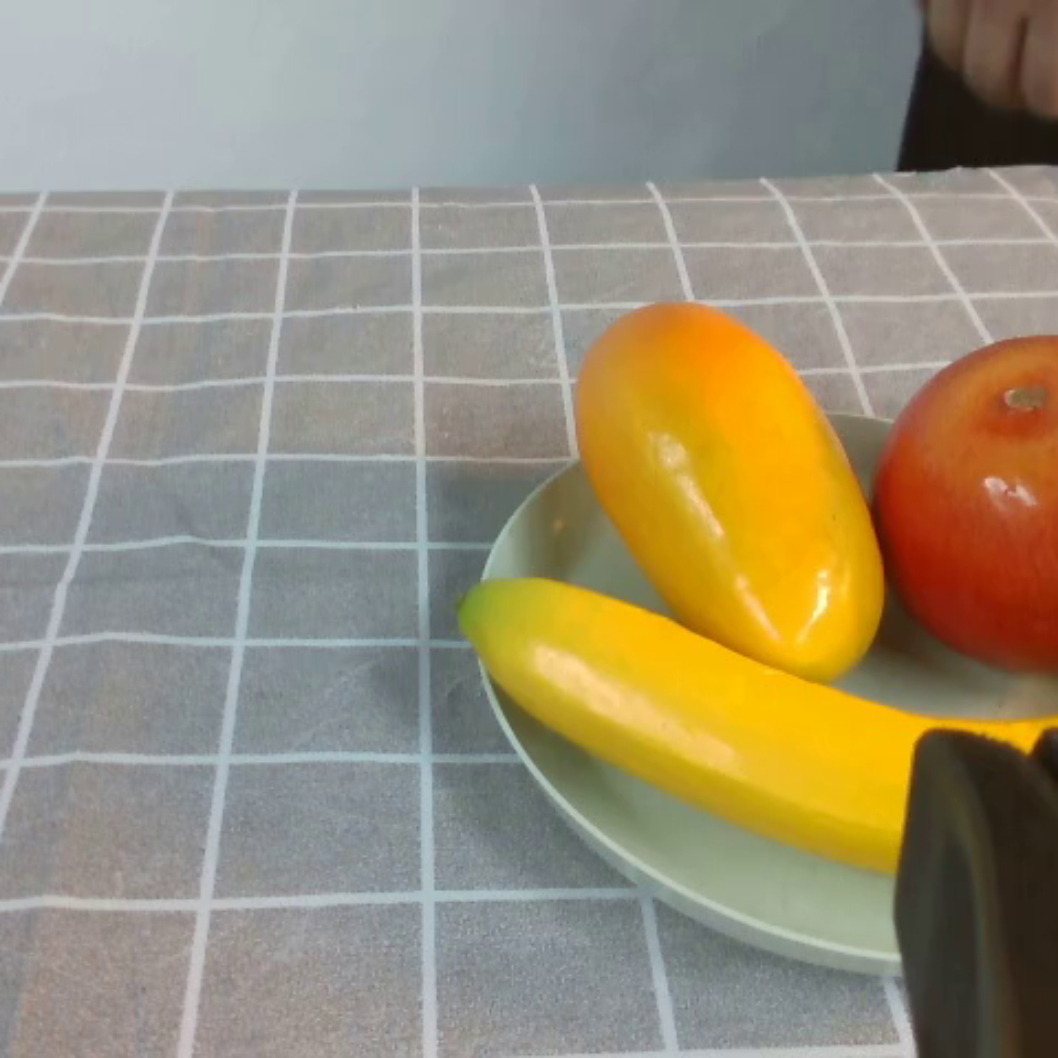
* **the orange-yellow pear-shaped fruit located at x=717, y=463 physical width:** 0.06 m
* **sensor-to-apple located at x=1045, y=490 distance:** 0.32 m
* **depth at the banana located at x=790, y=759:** 0.29 m
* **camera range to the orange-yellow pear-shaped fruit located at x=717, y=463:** 0.33 m
